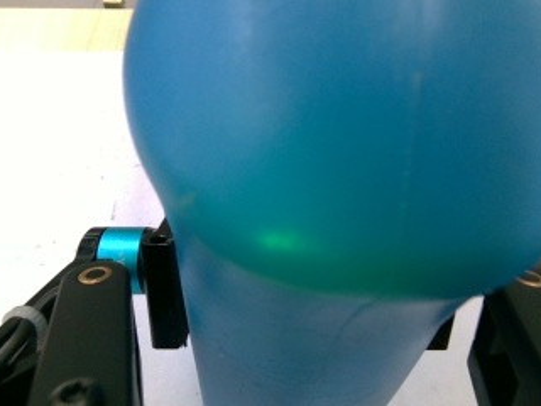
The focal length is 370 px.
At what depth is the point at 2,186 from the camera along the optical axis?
22.3cm

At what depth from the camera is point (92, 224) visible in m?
0.215

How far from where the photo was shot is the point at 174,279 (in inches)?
3.41

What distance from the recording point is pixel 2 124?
0.255 meters

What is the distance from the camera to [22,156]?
240 millimetres

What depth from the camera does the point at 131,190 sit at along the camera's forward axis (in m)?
0.235

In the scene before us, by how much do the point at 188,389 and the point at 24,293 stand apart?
100 millimetres

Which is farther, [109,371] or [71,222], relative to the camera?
[71,222]

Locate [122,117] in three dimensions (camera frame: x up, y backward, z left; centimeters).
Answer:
(6.5, -27.5, 11.3)

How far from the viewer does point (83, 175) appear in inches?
9.33

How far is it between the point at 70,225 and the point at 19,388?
17.5 centimetres

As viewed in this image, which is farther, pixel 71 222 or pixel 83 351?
pixel 71 222

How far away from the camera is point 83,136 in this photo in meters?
0.259

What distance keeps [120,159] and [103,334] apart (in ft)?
0.703

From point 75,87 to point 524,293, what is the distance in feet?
1.055

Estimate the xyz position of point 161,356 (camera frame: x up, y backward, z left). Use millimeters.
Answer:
(-75, -176, 53)

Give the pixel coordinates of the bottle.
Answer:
[360, 142]
